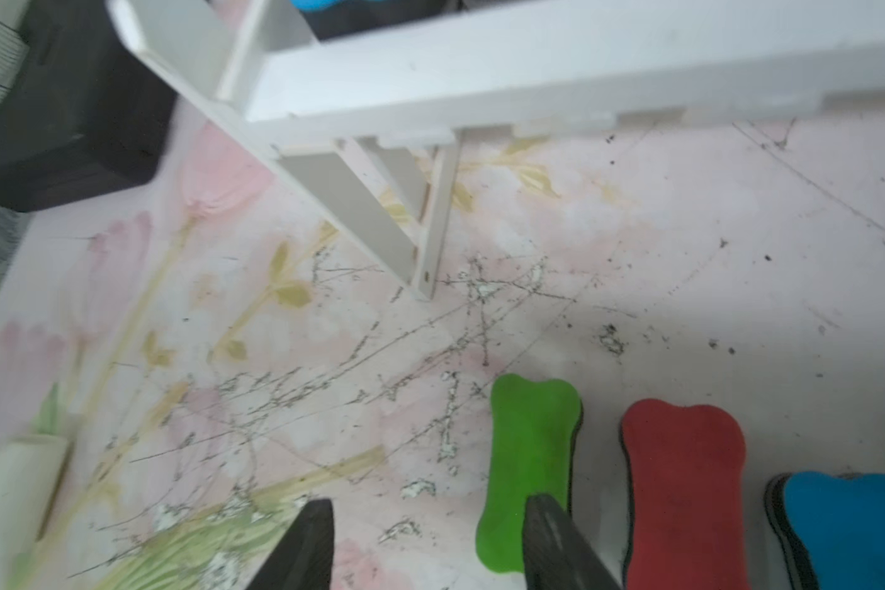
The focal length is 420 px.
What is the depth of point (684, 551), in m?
0.14
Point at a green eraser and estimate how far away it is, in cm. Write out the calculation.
Pixel: (528, 451)
Edges: (490, 472), (571, 480)
Size in pixels = √((571 − 490)² + (480 − 472)²) = 81 px
Actual size ≈ 3.1 cm
Depth = focal length × actual size ÷ size in pixels = 420 × 3.1 ÷ 81 = 16.1 cm
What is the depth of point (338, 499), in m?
0.21
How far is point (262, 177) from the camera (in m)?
0.32
